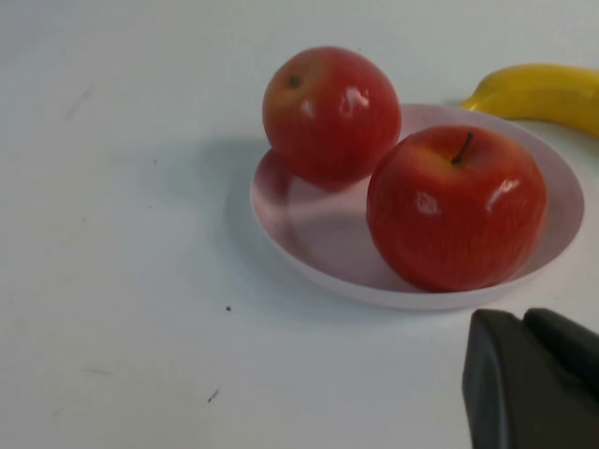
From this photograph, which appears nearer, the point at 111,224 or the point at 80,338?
the point at 80,338

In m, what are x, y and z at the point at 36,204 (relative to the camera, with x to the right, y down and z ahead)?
(-0.164, -0.021, 0.361)

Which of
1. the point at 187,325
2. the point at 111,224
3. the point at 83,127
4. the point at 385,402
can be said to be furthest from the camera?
the point at 83,127

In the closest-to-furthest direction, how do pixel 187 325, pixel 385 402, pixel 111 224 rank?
pixel 385 402 → pixel 187 325 → pixel 111 224

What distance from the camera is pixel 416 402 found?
0.796 ft

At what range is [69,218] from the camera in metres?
0.348

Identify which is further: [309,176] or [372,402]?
[309,176]

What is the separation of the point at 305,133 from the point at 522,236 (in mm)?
122

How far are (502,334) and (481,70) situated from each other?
421 millimetres

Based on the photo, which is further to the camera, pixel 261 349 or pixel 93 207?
pixel 93 207

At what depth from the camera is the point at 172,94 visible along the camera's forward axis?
18.13 inches

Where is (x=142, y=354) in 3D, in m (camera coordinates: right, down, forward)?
(-0.072, 0.055, 0.269)

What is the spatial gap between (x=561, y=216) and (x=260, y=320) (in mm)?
175

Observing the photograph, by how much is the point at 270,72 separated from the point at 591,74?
0.243m

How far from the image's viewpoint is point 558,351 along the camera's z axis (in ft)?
0.304

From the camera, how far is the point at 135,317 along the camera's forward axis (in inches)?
11.24

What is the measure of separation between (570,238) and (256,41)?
34.8 centimetres

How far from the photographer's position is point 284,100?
1.009 feet

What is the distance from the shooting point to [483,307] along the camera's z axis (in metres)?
0.277

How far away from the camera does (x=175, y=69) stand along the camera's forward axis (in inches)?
19.44

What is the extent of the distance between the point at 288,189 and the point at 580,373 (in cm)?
27.5

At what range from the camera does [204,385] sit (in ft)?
0.833

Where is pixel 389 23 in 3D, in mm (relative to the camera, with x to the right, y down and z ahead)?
(90, -207, 553)
